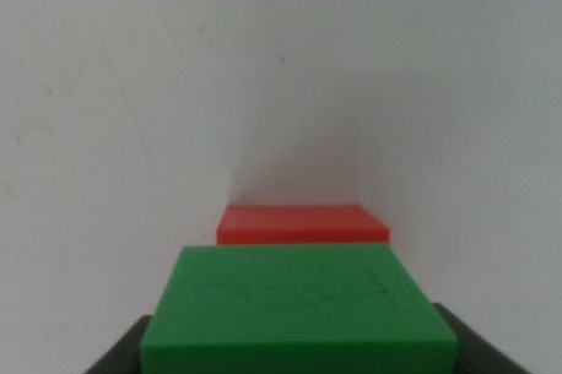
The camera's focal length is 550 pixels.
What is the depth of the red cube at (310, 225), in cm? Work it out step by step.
Real span ≈ 5.6 cm
Edge pixels: (219, 225), (384, 225)
Span in pixels = 384 - 219 = 165 px
Distance from the camera = focal length · real span / span in pixels = 550 · 5.6 / 165 = 18.7 cm
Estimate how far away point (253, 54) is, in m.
0.198
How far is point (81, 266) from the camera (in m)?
0.202
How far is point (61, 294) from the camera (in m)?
0.203
